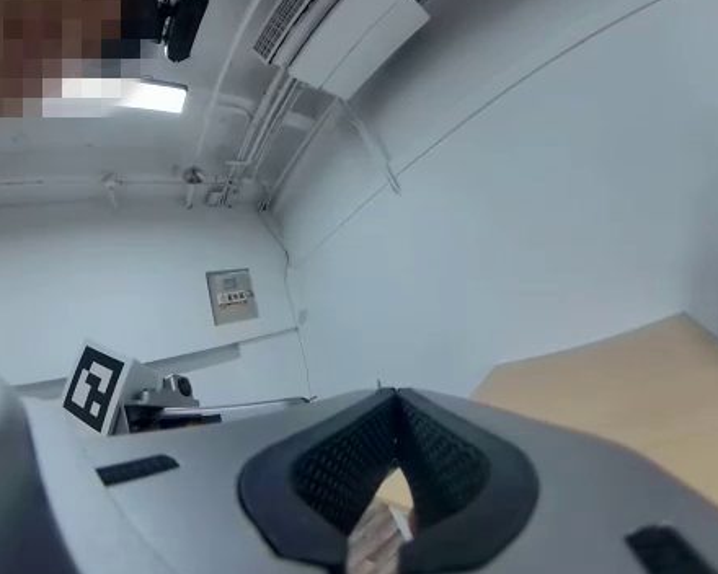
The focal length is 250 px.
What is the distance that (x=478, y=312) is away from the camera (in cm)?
128.7

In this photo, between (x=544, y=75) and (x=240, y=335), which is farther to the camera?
(x=240, y=335)

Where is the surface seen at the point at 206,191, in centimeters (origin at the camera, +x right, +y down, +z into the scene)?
(-166.9, -99.5, 238.9)

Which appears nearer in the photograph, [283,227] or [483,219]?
[483,219]

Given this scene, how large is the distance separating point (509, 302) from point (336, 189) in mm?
1628

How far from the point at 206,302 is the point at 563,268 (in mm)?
2802

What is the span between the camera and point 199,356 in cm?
214.5

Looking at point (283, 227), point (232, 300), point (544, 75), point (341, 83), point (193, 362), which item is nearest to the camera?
point (544, 75)

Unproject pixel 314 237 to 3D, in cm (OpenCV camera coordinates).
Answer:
(-44.2, -48.1, 237.9)

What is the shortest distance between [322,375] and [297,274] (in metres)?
1.136

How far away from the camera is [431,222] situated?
1435 mm

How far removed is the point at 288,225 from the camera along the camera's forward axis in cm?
274.2

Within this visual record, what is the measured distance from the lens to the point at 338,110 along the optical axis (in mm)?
1828

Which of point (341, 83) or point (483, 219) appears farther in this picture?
point (341, 83)

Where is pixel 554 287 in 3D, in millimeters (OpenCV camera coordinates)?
(935, 16, 974)

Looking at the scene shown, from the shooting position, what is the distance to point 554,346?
1.000 metres

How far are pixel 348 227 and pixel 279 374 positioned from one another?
163.0 cm

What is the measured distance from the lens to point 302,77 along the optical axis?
1306 millimetres

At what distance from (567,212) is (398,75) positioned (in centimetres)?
152.1

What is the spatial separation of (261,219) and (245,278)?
2.494 feet

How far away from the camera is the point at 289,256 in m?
2.780

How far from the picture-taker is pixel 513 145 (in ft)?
3.281

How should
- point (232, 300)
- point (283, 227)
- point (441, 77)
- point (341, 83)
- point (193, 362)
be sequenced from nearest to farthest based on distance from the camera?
point (441, 77)
point (341, 83)
point (193, 362)
point (232, 300)
point (283, 227)
